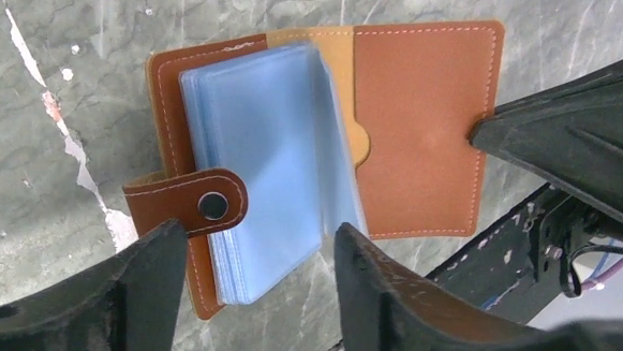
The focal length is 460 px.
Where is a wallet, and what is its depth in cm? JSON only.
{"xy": [261, 100], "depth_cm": 16.5}
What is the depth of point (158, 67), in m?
0.147
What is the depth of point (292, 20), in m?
0.198
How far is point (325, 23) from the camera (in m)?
0.207
